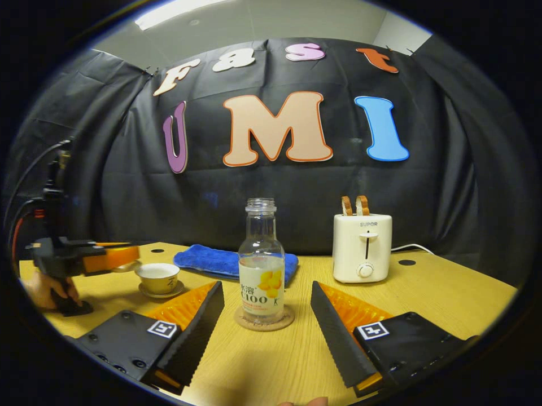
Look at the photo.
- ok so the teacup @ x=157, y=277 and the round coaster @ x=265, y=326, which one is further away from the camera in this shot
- the teacup
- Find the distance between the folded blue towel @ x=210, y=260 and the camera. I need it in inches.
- approximately 17.4 inches
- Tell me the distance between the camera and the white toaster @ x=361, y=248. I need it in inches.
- approximately 13.0 inches
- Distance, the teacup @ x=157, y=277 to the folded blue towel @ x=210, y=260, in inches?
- approximately 7.6 inches
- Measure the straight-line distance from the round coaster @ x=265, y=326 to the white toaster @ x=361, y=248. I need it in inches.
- approximately 10.0 inches
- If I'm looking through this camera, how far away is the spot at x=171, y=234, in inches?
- approximately 28.3 inches
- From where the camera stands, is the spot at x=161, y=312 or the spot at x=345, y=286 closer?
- the spot at x=161, y=312
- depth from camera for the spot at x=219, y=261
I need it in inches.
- approximately 17.3 inches
